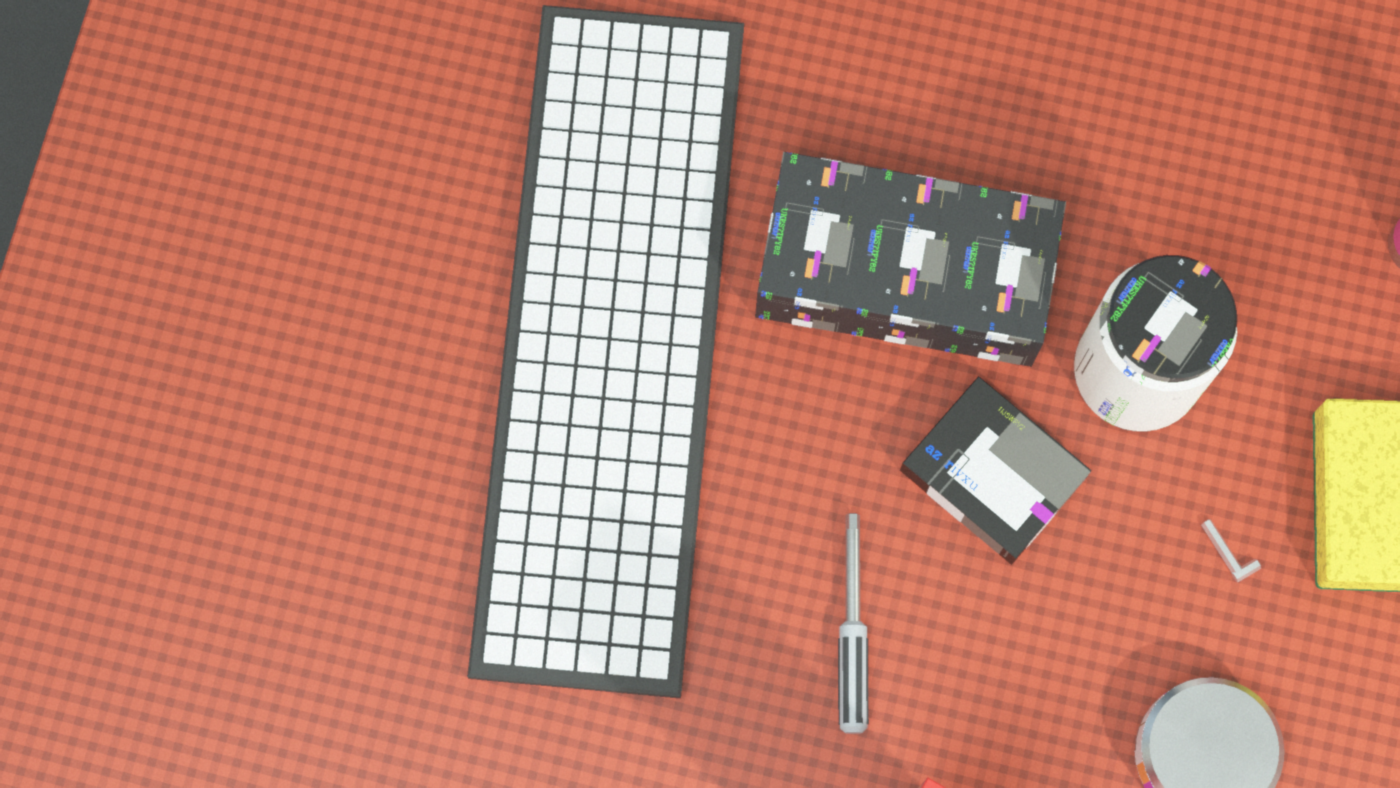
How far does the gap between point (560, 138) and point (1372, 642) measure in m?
0.592

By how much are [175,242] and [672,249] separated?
0.315 metres

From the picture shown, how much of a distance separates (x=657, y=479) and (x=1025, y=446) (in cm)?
22.6

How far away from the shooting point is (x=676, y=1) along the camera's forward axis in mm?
1786

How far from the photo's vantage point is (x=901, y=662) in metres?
1.689

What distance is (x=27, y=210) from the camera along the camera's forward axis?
175.2 cm

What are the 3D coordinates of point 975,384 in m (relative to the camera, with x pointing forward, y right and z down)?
(1.702, 0.170, -0.006)

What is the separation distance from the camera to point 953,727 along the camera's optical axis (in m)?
1.680

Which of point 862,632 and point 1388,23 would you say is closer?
point 862,632

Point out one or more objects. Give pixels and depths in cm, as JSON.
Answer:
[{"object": "hex key", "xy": [1228, 554], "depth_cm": 169.8}, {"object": "box", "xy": [910, 259], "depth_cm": 168.3}]

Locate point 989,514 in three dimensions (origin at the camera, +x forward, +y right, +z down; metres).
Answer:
(1.684, 0.176, 0.073)

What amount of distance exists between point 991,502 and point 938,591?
6.5 centimetres

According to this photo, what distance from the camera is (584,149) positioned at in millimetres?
1745

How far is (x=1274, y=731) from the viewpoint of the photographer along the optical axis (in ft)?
5.396

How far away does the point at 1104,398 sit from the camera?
1680mm

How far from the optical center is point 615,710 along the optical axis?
1.681 m
